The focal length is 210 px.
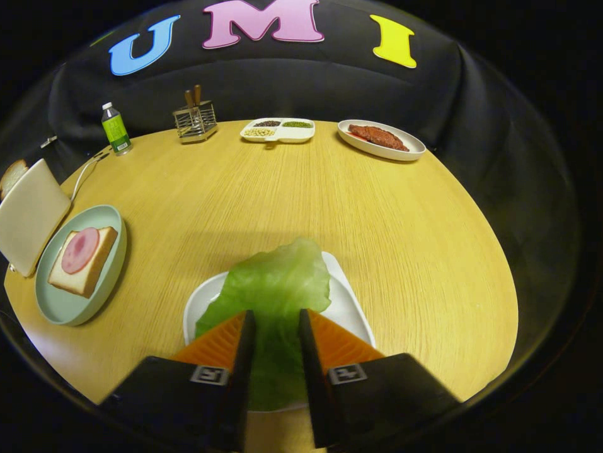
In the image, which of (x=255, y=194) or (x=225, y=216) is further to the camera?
(x=255, y=194)

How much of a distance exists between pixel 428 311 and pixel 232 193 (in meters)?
0.282

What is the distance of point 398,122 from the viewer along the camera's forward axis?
0.567 metres

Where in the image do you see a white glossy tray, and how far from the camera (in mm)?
[353, 302], 149 mm

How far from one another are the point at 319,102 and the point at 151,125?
60.2cm

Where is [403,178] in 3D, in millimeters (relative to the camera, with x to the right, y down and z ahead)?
(175, -94, 313)

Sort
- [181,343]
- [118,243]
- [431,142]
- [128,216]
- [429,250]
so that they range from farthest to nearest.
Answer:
[431,142]
[128,216]
[429,250]
[118,243]
[181,343]

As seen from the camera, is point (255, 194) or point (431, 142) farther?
point (431, 142)

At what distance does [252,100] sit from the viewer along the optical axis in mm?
512

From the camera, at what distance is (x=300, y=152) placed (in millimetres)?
363

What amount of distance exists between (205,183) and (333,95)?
510mm

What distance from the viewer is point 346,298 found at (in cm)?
15.5

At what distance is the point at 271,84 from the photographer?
0.473 m

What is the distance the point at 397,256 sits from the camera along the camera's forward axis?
0.649ft

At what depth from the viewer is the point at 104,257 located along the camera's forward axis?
0.159 metres

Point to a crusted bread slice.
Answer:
(12, 176)

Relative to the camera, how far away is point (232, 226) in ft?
0.726

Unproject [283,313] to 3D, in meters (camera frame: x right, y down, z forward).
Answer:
(-0.012, 0.072, 0.136)

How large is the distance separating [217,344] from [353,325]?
0.101 metres
